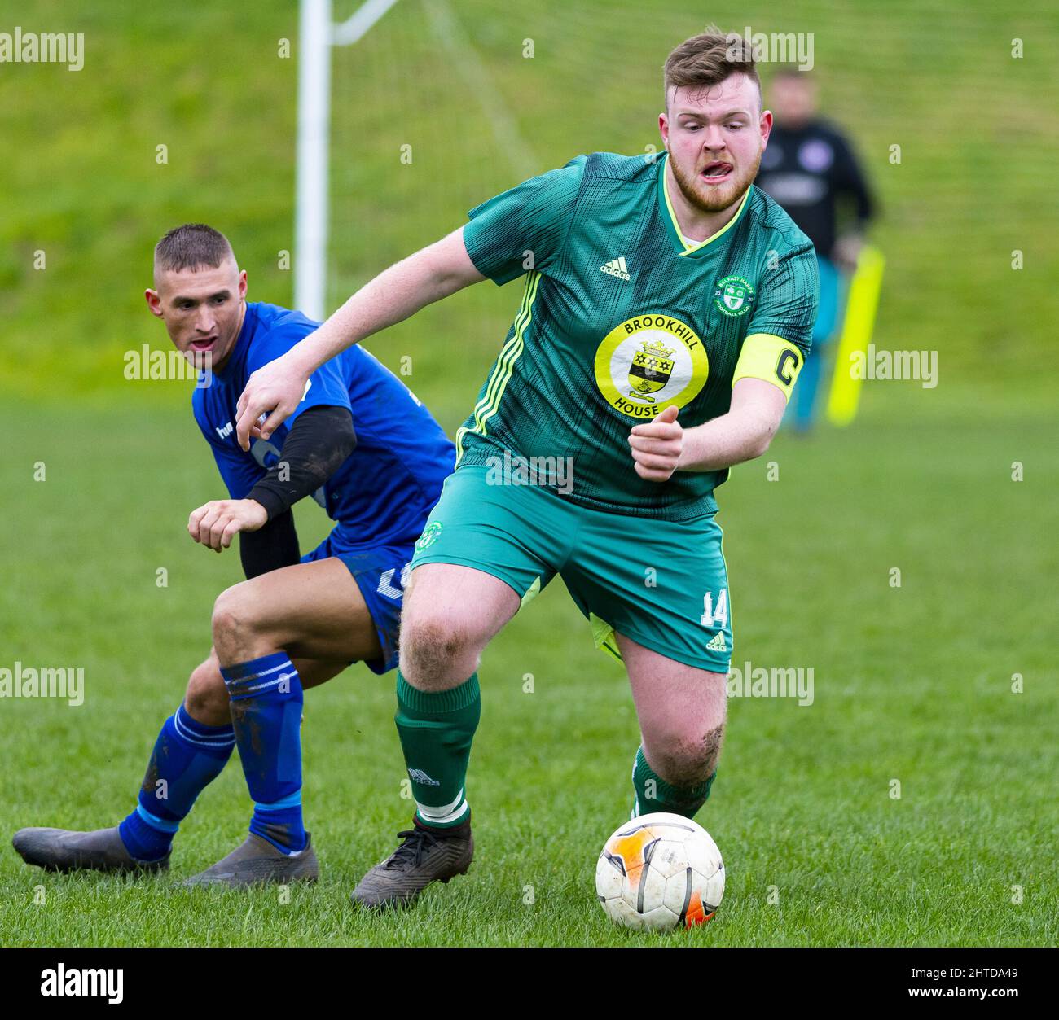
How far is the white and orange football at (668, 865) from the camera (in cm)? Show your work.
Endpoints: (595, 872), (725, 872)
True size ≈ 32.0 cm
Apparent size = 725 − 595 = 130 px
Focal length ≈ 3330 px
Distance from the camera = focal length × true size ÷ apparent size = 3330 × 32.0 ÷ 130 = 819.7 cm
